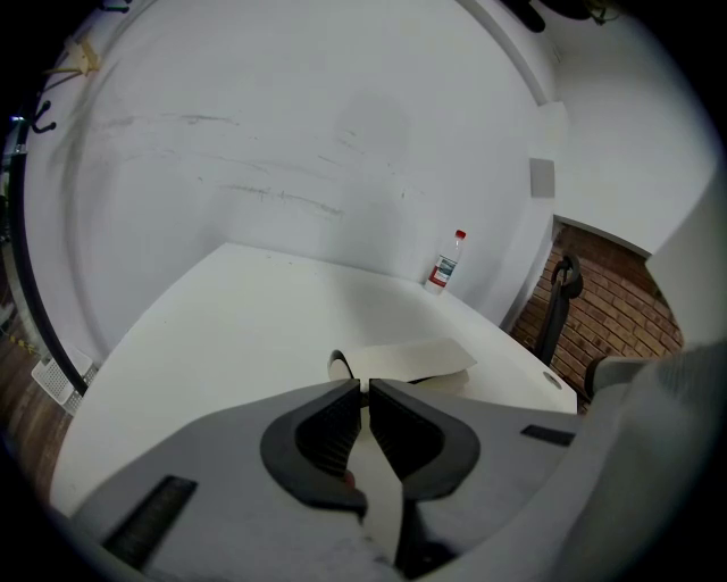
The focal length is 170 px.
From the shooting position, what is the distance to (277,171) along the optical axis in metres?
0.335

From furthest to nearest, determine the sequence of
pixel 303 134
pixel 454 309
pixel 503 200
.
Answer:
pixel 503 200 → pixel 454 309 → pixel 303 134

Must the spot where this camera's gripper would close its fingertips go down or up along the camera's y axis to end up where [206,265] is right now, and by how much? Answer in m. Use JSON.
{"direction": "up", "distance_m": 0.097}

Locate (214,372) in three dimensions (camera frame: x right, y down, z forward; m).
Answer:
(-0.140, 0.078, 0.120)

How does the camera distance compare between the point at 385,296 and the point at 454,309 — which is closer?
the point at 385,296

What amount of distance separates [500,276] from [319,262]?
1.038m

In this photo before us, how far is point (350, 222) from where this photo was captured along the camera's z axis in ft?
1.504

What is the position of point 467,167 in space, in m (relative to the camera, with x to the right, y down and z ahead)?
(0.388, -0.455, 0.503)

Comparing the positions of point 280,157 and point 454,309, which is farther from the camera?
point 454,309

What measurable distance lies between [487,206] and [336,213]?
0.673 m

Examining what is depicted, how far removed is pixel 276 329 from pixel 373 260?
1.284 ft

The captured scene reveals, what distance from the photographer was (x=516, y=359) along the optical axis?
337mm

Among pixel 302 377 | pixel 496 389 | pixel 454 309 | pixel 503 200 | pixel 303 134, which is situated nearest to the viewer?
pixel 302 377

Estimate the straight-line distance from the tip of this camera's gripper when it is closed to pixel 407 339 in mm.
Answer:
189

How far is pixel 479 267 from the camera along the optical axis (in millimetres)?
773

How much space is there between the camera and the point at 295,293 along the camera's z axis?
285 mm

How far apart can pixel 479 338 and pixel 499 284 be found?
73.1 centimetres

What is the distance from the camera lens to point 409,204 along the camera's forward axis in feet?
1.628

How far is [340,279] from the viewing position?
1.330ft

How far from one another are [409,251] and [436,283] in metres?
0.143

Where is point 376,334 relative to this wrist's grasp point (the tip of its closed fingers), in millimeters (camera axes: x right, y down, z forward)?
(12, 19, 156)

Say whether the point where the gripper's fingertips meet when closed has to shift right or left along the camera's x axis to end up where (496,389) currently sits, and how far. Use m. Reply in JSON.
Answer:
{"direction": "right", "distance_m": 0.223}

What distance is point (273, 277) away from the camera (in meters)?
0.301

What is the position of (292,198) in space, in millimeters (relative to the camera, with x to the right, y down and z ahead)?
(-176, -225, 377)

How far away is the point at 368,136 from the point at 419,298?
472 mm

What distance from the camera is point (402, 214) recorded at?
50.3cm

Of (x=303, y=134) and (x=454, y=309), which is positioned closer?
(x=303, y=134)
